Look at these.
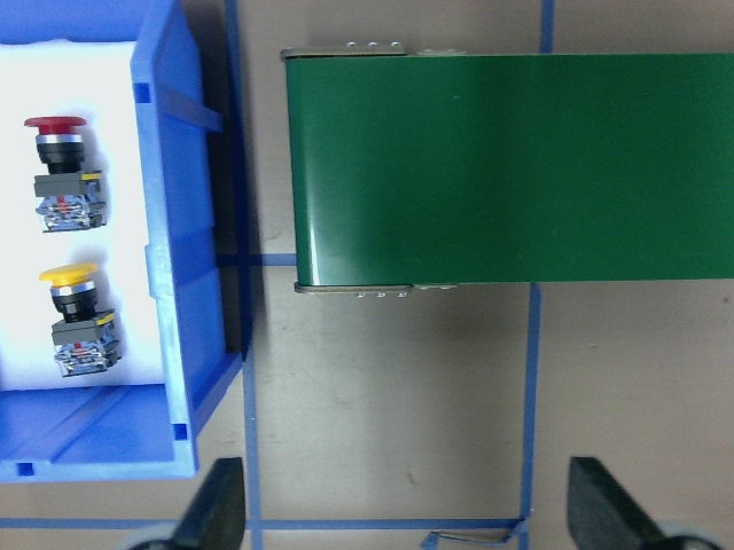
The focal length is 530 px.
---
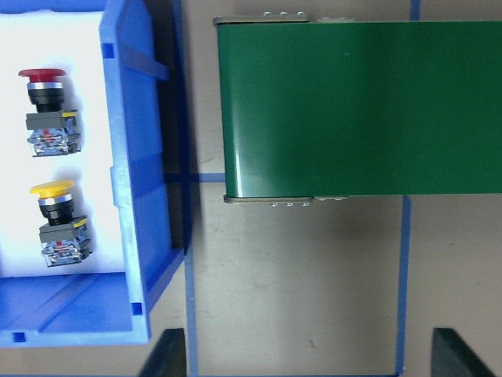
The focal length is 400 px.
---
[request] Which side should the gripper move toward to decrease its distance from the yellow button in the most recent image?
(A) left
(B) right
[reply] (A)
